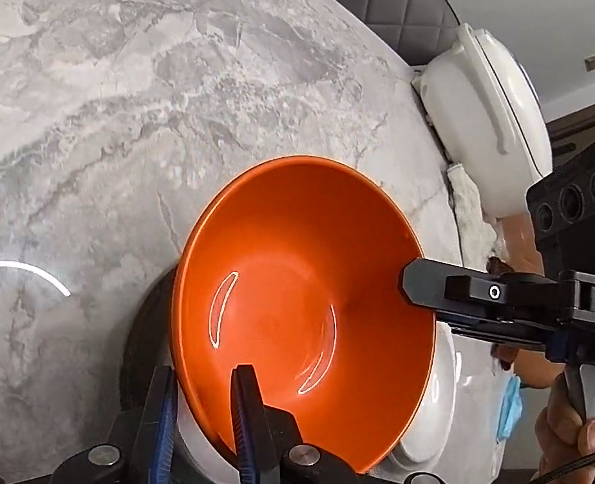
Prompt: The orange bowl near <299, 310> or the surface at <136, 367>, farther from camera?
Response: the surface at <136, 367>

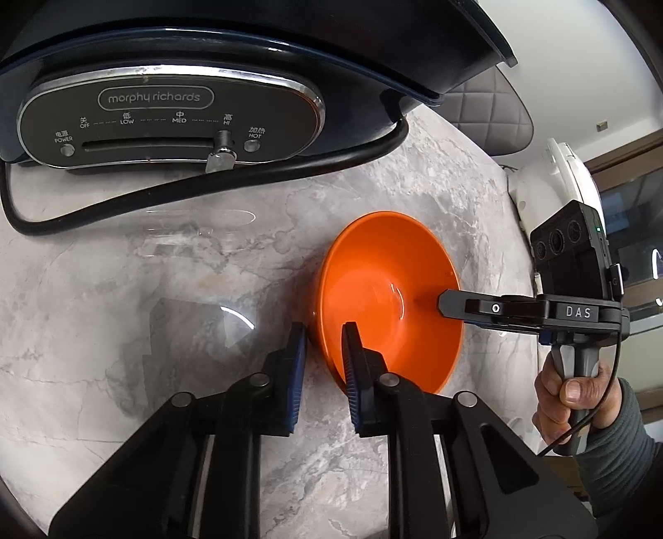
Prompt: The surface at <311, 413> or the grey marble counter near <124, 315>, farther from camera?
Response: the surface at <311, 413>

